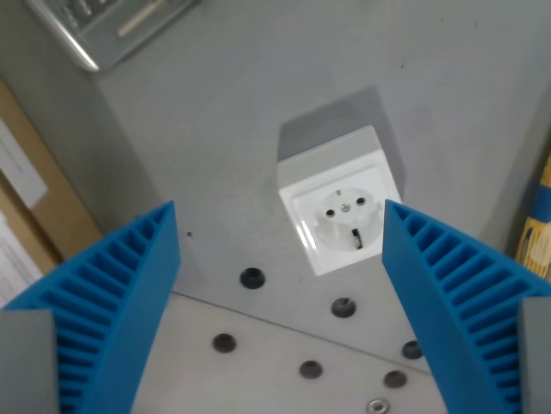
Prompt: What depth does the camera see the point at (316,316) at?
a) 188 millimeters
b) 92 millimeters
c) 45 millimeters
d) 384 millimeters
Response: d) 384 millimeters

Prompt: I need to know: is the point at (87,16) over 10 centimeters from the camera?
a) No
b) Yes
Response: b) Yes

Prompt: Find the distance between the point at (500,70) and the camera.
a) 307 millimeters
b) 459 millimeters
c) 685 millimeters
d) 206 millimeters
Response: a) 307 millimeters

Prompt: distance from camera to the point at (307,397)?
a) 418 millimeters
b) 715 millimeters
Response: a) 418 millimeters

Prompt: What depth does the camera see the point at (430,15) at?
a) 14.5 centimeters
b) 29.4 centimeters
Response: b) 29.4 centimeters

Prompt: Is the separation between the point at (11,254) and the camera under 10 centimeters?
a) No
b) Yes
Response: a) No

